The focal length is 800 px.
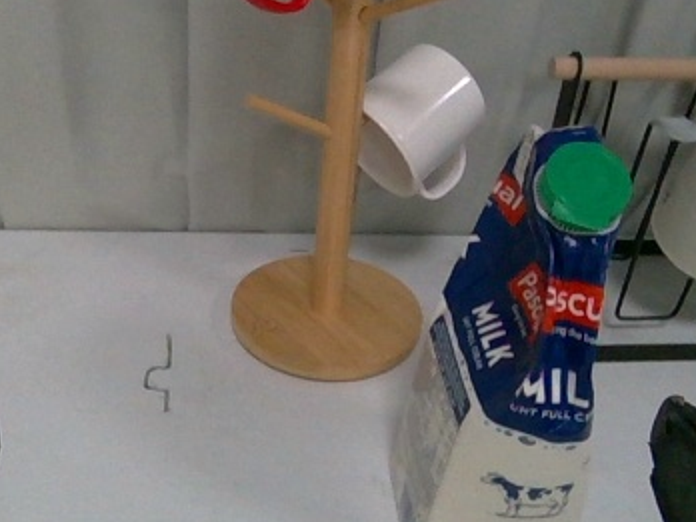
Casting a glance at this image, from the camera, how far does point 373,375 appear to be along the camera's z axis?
49.4 cm

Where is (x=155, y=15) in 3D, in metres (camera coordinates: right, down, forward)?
(-0.122, -0.156, 0.491)

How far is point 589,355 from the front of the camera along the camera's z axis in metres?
0.30

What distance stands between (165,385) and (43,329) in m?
0.10

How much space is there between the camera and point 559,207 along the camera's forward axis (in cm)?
28.5

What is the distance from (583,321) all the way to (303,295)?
0.27 meters

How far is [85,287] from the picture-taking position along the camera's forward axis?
0.55 metres

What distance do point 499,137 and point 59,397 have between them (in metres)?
0.35

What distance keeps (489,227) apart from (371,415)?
0.505 ft

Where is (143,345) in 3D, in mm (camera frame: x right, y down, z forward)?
(-132, 54, 504)

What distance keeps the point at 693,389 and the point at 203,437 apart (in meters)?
0.30

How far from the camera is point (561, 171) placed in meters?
0.29

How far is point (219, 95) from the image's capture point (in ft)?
1.73

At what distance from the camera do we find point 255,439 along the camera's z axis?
447 millimetres

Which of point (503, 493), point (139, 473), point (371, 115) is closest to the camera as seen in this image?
point (503, 493)

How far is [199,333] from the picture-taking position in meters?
0.52

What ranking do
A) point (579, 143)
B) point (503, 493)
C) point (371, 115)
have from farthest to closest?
point (371, 115) > point (503, 493) > point (579, 143)

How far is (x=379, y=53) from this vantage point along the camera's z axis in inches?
20.39

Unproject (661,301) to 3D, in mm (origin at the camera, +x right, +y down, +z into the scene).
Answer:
(215, 27, 590)

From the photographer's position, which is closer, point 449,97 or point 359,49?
point 359,49

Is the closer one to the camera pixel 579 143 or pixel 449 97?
pixel 579 143

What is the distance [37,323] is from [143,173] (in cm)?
13.3

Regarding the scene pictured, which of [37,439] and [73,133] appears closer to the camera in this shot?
[37,439]
